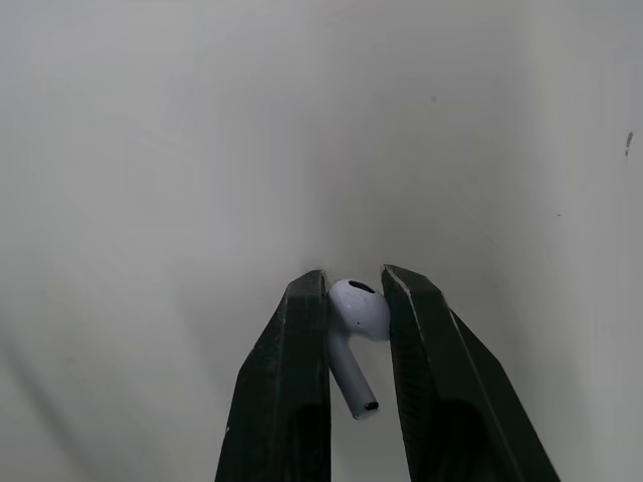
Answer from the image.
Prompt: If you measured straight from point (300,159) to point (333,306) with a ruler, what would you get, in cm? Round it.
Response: The direct distance between point (300,159) and point (333,306) works out to 4 centimeters.

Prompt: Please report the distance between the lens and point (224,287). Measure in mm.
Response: The distance between the lens and point (224,287) is 105 millimeters.

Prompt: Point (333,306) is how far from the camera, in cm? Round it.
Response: The camera sees point (333,306) at a depth of 9 centimeters.

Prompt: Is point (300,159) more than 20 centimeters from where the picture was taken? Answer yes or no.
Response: no

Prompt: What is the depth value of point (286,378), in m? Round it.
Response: Looking through the camera, point (286,378) is about 0.06 meters away.

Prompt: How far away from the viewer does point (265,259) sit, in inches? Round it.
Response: The distance from the camera to point (265,259) is 4 inches.

